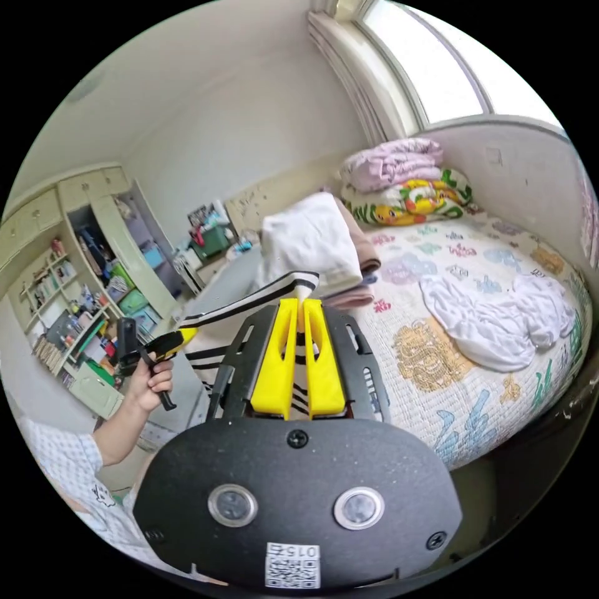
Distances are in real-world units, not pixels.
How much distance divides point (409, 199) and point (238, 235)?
2360 millimetres

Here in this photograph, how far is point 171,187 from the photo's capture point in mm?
2081

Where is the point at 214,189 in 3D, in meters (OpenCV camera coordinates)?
(-1.280, -1.728, 2.196)

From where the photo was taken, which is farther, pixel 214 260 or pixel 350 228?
pixel 214 260

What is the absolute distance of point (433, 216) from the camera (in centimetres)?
86.8

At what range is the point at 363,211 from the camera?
1.110 m

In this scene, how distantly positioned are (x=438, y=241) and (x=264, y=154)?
2.483 meters

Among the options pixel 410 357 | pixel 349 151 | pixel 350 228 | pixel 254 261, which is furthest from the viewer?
pixel 349 151

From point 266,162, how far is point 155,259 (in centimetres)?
255.8

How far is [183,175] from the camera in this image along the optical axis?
2.001 m

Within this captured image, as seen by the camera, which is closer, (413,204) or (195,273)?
(413,204)

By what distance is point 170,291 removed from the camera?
117.78 inches

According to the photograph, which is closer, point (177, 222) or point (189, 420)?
point (189, 420)

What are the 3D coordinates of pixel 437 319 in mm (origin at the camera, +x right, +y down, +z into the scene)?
(377, 46, 393)

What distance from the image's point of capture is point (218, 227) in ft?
7.384

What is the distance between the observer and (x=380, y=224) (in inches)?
40.58

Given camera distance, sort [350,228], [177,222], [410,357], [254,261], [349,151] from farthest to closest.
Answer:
[177,222]
[349,151]
[254,261]
[350,228]
[410,357]

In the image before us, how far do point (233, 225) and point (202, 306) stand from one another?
6.014ft

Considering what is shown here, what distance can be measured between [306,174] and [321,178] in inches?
8.85

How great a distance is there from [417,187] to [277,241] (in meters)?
0.986

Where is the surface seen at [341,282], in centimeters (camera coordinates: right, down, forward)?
(10.4, -4.8, 41.8)

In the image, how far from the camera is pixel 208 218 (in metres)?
2.222

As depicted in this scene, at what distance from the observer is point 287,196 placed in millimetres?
2246
